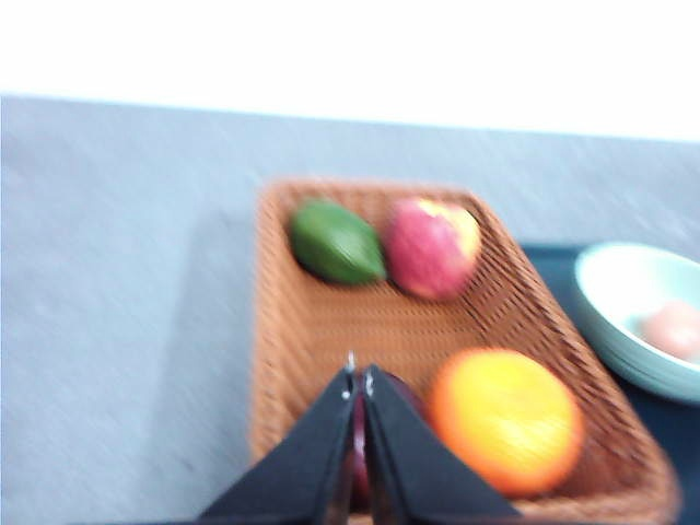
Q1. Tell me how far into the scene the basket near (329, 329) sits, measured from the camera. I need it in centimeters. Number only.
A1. 36.1

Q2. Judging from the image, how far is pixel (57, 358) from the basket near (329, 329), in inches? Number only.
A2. 7.0

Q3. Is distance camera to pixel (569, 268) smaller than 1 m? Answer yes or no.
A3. Yes.

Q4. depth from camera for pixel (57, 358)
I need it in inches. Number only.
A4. 12.7

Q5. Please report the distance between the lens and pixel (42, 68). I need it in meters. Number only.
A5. 0.620

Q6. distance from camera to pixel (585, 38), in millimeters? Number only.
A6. 704

